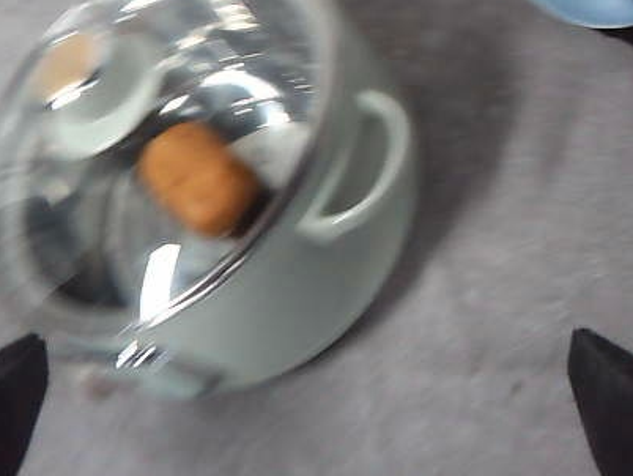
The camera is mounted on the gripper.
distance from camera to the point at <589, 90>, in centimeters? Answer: roughly 41.8 cm
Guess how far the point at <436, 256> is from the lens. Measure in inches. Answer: roughly 16.7 in
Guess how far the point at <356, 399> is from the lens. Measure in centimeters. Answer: roughly 41.5 cm
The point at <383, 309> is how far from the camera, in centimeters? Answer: roughly 42.9 cm
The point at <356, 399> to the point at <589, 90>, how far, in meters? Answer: roughly 0.226 m
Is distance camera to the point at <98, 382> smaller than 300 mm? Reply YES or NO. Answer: NO
